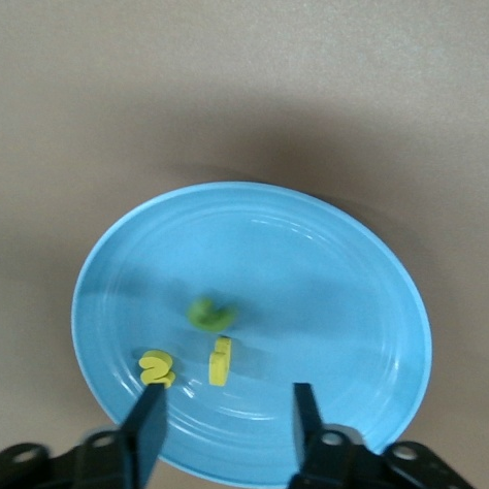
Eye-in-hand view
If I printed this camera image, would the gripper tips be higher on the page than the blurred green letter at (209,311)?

No.

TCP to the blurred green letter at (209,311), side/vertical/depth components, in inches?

1 inch to the left / 1 inch up / 3 inches forward.

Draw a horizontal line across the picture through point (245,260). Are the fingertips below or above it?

In the picture, the fingertips are below point (245,260).

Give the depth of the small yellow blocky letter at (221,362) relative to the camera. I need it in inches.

Roughly 9 inches.

